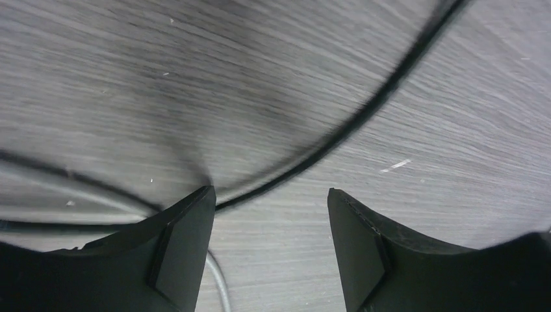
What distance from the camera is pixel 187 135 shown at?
0.413ft

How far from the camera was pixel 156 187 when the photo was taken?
139 mm

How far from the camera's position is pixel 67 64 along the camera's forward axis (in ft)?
0.31

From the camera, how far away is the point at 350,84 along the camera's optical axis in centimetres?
13.6

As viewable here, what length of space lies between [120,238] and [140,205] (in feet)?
0.23

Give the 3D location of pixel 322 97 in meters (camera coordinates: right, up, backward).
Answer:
(0.023, 0.028, -0.136)

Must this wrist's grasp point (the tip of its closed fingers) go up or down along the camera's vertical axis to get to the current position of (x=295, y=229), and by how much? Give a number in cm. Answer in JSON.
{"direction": "down", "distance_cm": 3.5}

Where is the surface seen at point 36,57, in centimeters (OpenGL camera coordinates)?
(-7.7, 3.2, -8.9)

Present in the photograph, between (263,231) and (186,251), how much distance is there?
0.10 m

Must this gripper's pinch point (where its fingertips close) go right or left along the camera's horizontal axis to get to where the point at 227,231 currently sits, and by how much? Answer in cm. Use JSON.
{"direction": "left", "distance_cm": 2.8}

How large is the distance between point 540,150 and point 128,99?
12.89 inches

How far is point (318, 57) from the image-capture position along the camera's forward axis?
0.12 m

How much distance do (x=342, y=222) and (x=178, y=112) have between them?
0.08m

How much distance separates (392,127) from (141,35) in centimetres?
13.7

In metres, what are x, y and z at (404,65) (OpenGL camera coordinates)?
(0.064, 0.045, -0.138)

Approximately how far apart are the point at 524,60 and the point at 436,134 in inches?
2.42

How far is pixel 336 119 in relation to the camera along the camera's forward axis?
14.8 centimetres

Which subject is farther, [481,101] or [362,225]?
[481,101]

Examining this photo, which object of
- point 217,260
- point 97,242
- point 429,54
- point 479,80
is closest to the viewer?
point 97,242

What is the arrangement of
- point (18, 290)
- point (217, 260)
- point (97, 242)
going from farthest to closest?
point (217, 260) > point (97, 242) > point (18, 290)

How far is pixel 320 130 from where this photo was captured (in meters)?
0.15

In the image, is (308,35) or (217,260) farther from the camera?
(217,260)

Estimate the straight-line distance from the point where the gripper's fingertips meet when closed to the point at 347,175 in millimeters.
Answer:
60

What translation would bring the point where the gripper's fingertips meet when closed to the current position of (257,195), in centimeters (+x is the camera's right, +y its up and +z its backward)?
(-0.7, -0.5, -1.8)

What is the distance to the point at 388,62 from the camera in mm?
135

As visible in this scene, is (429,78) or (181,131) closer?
(181,131)

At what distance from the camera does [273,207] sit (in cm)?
17.9
